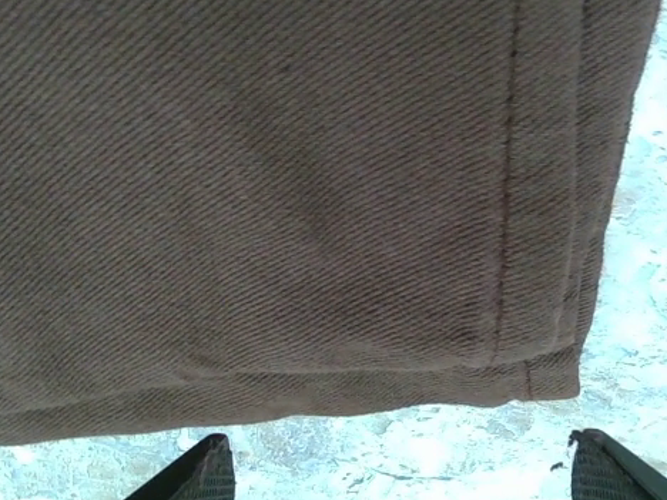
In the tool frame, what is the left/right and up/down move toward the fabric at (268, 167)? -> left: 1.0 inches; up: 1.7 inches
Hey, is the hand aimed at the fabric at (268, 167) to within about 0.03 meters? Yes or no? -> no
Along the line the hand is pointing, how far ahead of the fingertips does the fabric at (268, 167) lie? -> 1.1 inches
